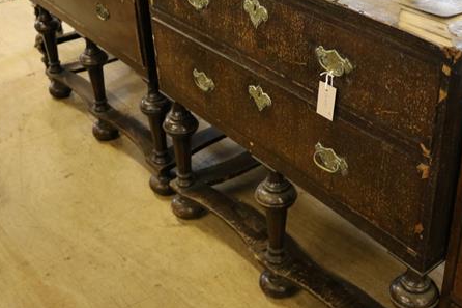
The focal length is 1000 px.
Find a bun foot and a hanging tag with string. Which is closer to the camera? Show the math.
Bun foot: at (276, 285), depth ≈ 264.9 cm
Hanging tag with string: at (326, 96), depth ≈ 214.1 cm
Comparison: 214.1 < 264.9
Closer: hanging tag with string
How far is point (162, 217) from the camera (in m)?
2.96
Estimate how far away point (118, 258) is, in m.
2.81
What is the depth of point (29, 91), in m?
3.68
